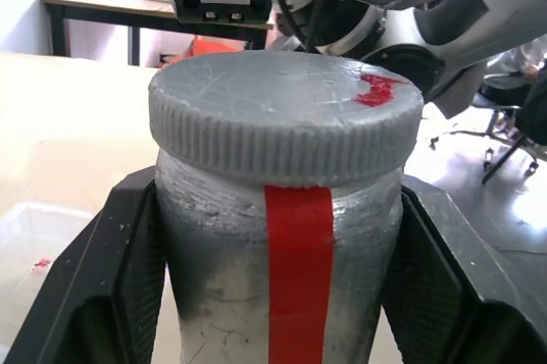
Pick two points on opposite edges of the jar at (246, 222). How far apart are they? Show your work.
True size ~ 4.2 cm
Edges: (163, 222), (399, 222)
Size in the image = 399 - 163 = 236 px
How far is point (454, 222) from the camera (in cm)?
6.9
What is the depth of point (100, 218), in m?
0.073
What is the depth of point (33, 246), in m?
0.254
